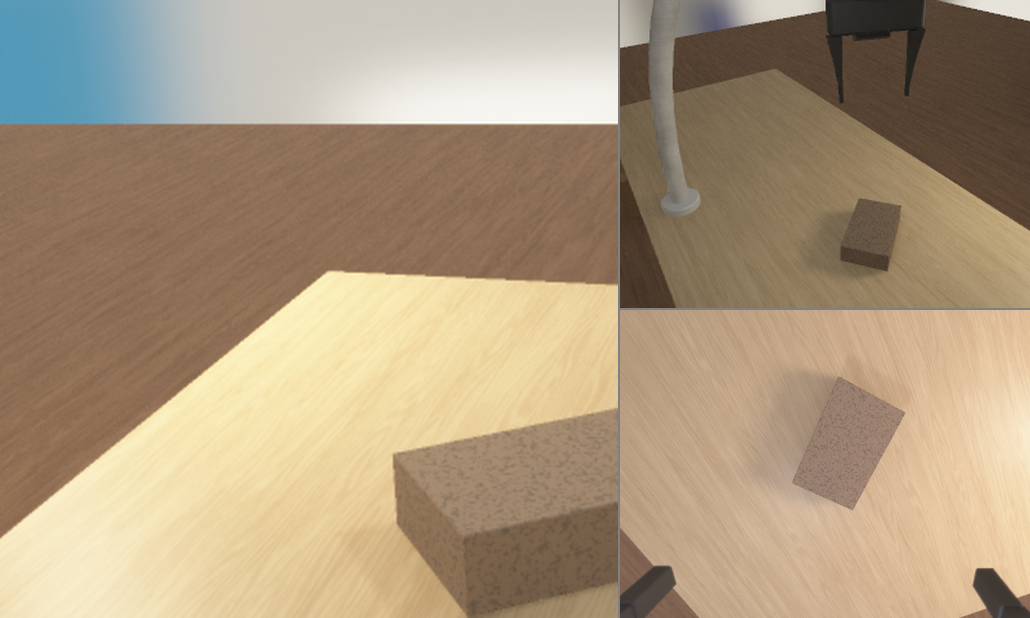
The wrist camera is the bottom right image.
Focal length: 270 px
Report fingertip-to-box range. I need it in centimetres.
28.8
